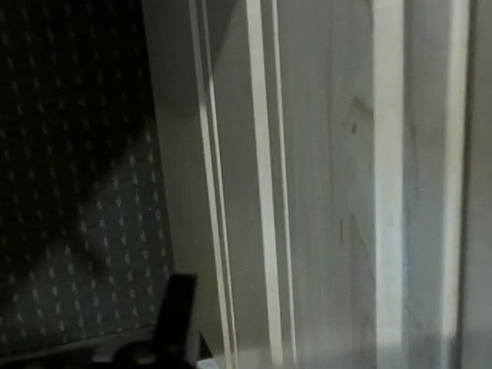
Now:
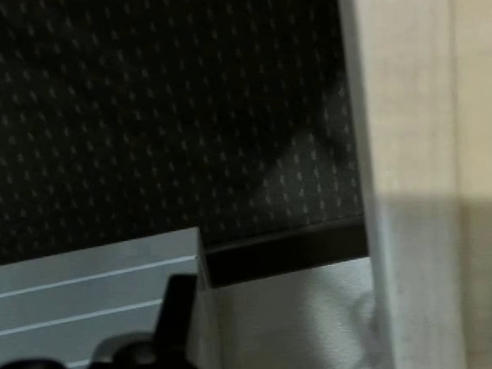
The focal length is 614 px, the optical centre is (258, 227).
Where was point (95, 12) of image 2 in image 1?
out of view
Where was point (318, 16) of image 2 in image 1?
[73, 129]
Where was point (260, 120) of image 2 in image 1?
[11, 230]
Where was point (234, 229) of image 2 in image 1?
out of view
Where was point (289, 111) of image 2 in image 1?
[43, 222]
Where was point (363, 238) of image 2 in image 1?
hidden
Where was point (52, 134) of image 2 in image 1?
out of view
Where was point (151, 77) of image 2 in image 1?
out of view
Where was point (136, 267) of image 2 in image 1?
out of view
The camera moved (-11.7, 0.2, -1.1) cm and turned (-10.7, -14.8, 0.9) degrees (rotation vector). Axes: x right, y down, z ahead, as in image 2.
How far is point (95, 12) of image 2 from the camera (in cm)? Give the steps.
Same point in image 1: out of view, so can't triangulate
Depth by eye ~ 80.3 cm
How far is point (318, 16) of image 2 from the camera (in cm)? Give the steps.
Same point in image 1: (73, 129)
Lens distortion: small
Corrected for the turn = (73, 129) rotated by (10.7, 14.8, -0.9) degrees = (230, 15)
Shift in x = 230 - 318 = -88 px
Pixels from centre = 230 - 258 = -28 px
Depth = (focal length * move right - pixels from centre * move ahead) / shift = (614 * (-11.7) - (-28) * (-1.1)) / (-88) = (-7183.8 - 30.8) / (-88) = -7214.6 / (-88) = 82.0 cm
